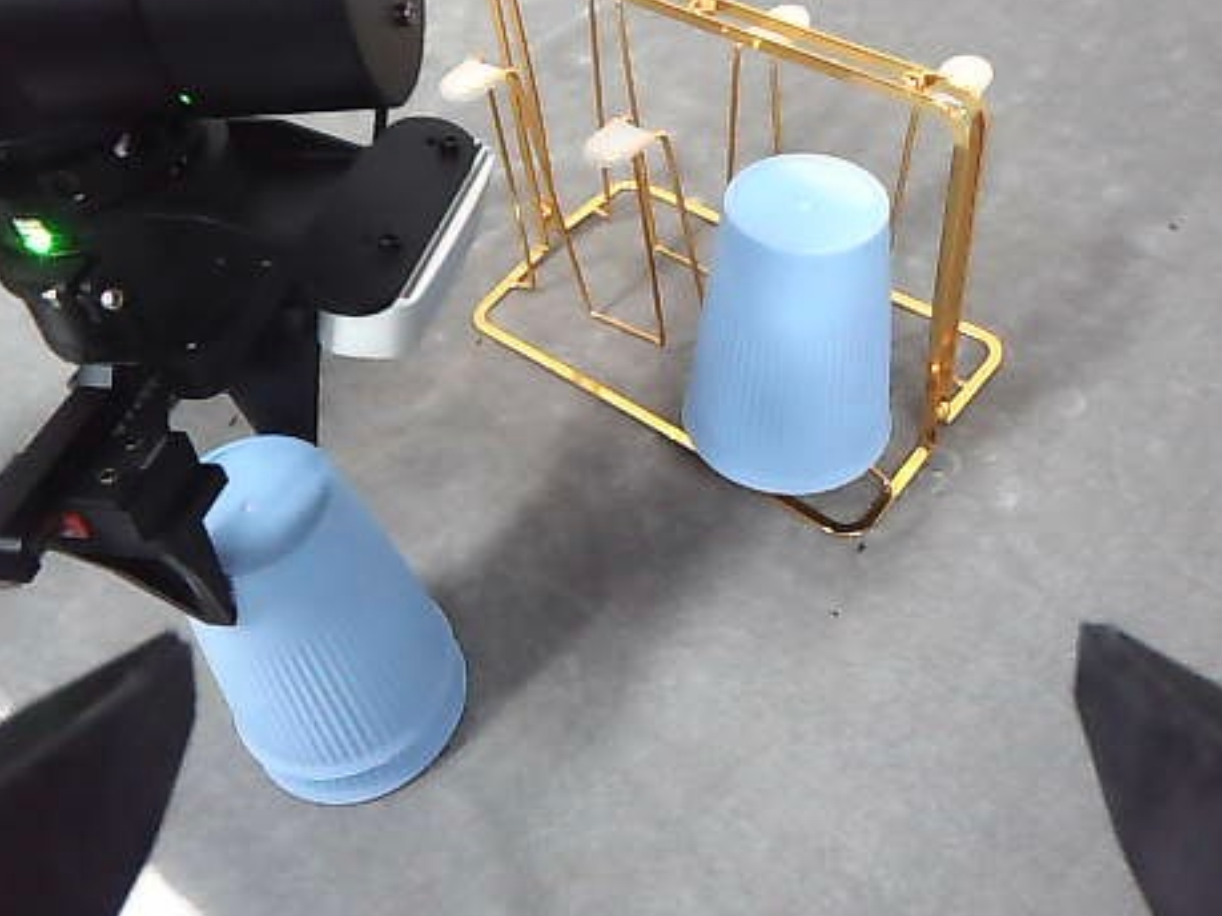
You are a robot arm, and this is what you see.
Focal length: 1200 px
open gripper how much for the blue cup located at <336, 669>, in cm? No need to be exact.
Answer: Around 7 cm
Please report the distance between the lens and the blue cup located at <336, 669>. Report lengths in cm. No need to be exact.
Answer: Around 39 cm
